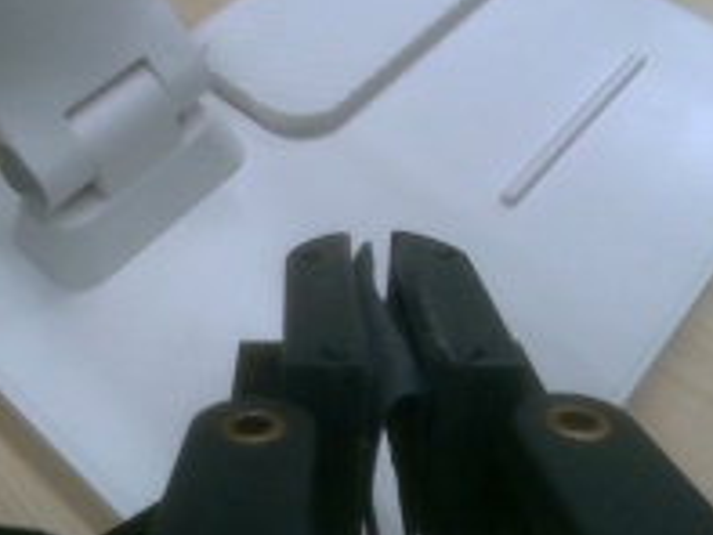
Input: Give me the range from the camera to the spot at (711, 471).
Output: 5.8 inches
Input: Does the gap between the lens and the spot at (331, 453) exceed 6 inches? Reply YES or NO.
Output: NO
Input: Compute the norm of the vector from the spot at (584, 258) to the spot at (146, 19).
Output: 3.6 inches
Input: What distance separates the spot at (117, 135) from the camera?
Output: 5.3 inches
